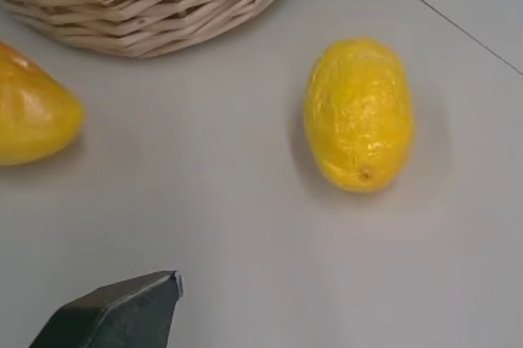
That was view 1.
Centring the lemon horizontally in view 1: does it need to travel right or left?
left

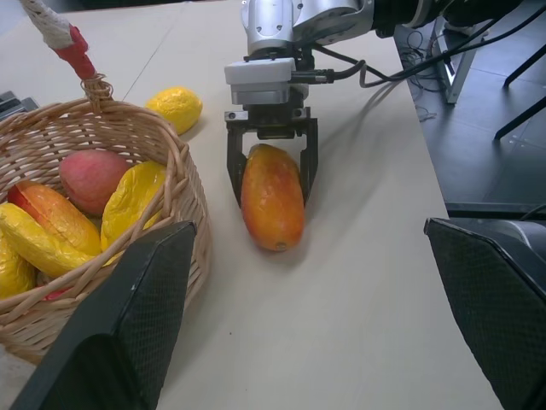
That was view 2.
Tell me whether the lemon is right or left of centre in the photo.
left

